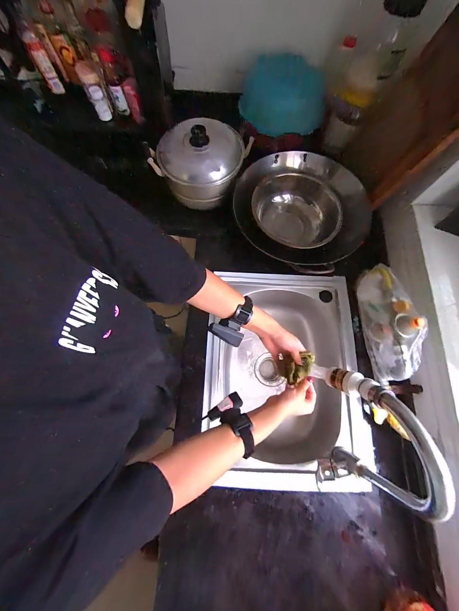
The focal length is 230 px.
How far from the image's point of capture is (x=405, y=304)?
0.500m

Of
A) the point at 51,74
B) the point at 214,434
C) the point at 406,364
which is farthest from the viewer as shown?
the point at 51,74

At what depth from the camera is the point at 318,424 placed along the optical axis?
2.120 feet

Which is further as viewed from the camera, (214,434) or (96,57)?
(96,57)

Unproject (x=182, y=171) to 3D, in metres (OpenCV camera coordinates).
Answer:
(-0.125, -0.355, 0.609)

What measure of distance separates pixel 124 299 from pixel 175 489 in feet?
0.860

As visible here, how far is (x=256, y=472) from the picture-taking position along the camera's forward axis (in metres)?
0.545

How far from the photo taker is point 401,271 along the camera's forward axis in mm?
753

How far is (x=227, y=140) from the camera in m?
0.640

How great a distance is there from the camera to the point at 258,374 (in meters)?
0.771

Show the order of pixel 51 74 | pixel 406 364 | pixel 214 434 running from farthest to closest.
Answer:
pixel 51 74 > pixel 406 364 > pixel 214 434

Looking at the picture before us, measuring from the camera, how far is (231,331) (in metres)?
0.458

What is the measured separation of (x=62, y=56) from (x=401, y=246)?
3.732 feet

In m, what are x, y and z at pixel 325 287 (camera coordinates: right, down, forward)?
(0.288, -0.055, 0.687)

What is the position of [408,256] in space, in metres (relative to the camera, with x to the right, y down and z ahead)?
(0.560, -0.153, 0.720)

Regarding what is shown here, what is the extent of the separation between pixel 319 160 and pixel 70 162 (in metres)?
0.722

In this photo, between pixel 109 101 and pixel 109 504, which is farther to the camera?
pixel 109 101

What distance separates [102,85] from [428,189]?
0.939m

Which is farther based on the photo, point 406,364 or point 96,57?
point 96,57

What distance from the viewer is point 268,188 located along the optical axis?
716 mm

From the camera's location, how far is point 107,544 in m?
0.247

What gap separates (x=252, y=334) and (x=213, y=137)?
59.8cm

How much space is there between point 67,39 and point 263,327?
0.920 meters
